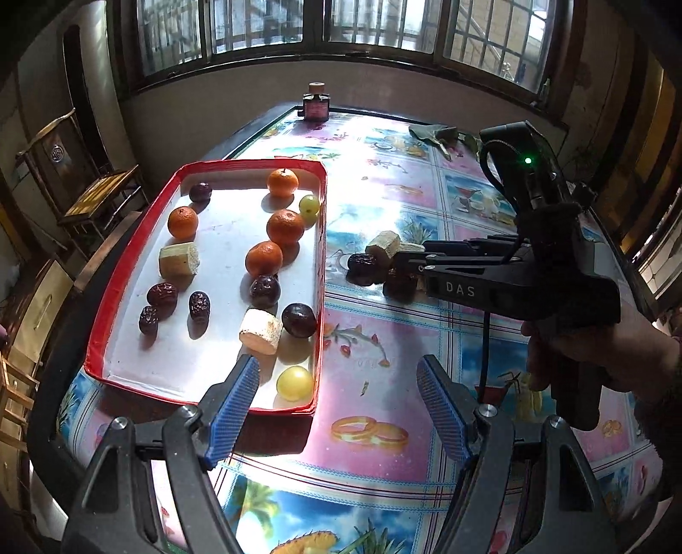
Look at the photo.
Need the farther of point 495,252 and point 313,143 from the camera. Point 313,143
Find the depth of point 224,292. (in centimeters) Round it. ~22 centimetres
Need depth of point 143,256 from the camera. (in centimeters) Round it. ~23 centimetres
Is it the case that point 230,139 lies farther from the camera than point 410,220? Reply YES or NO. YES
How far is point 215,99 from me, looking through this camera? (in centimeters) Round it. ~105 centimetres
